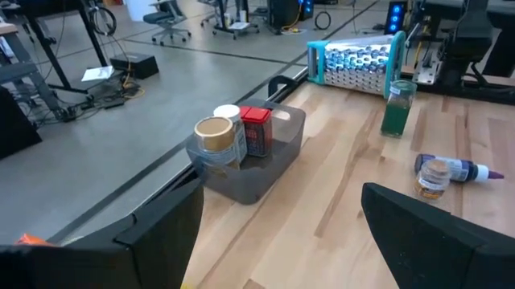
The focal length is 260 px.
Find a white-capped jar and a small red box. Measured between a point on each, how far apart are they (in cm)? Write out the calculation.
White-capped jar: at (228, 115), depth ≈ 38.7 cm
Small red box: at (257, 131), depth ≈ 41.7 cm
Difference across the image ≈ 4.8 cm
Depth difference = 41.7 − 38.7 = 3.0 cm
Straight-line distance = √(difference across the image² + depth difference²) = √(4.8² + 3.0²) = 5.7 cm
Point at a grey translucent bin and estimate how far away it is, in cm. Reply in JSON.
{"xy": [257, 156], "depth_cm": 43.9}
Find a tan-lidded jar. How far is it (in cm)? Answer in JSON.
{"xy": [215, 138], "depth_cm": 35.9}
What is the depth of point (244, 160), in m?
0.433
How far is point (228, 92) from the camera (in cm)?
225.4
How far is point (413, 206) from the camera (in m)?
0.081
